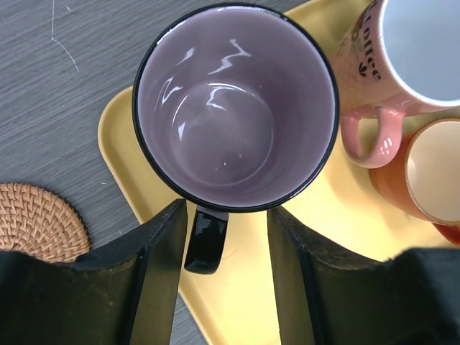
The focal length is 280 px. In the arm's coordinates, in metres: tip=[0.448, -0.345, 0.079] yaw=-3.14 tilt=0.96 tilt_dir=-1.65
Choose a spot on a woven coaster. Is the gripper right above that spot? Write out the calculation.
Woven coaster: pixel (40, 226)
Going straight down, the gripper lands at: (225, 205)
Error right in the image ≈ -0.116 m
Error up in the image ≈ -0.018 m
Image right, in the arm's axes = (cos(yaw), sin(yaw)) = (cos(-3.14), sin(-3.14)) = (-1.000, -0.002)
Image up, in the arm's axes = (-sin(yaw), cos(yaw)) = (0.002, -1.000)
Move = error right · image right + error up · image up = -0.116 · (-1.000, -0.002) + (-0.018) · (0.002, -1.000) = (0.116, 0.018) m
New position = tip + move = (0.448, -0.345) + (0.116, 0.018) = (0.564, -0.327) m
Distance to move = √(0.116² + 0.018²) = 0.117 m
Lined up (within 0.02 m)? 0.117 ≥ 0.02, so no
